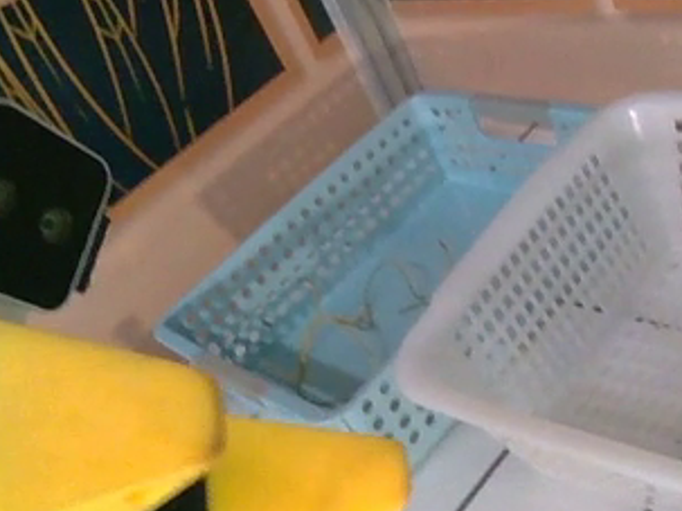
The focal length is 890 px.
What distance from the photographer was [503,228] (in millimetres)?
507

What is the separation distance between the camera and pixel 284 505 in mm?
217

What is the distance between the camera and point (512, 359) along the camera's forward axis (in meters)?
0.498

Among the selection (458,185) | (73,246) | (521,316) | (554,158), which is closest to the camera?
(73,246)

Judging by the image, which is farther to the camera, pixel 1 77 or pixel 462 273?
pixel 1 77

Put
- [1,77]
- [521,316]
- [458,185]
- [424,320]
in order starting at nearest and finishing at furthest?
[424,320] → [521,316] → [1,77] → [458,185]

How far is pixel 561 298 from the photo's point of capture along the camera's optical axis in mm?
524

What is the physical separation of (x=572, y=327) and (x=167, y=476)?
1.402 feet

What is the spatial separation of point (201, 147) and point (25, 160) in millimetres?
584

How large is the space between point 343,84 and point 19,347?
763 millimetres

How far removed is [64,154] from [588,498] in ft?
1.130

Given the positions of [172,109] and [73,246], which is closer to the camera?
[73,246]

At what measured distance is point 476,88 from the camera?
0.833 m

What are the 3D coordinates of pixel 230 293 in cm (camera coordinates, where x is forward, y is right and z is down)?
(66.3, -7.8, 2.9)

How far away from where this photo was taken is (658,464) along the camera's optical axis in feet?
1.094

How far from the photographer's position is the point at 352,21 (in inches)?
33.51

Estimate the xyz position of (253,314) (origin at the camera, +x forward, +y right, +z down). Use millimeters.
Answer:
(675, -63, 44)

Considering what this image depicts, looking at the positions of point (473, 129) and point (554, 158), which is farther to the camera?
point (473, 129)

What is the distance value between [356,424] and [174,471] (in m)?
0.362

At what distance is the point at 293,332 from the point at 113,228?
7.08 inches

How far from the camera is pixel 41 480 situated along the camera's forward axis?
5.05 inches

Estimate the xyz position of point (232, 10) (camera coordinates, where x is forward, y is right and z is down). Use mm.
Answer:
(794, -88, -206)

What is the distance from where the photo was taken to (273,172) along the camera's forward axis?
2.770 feet
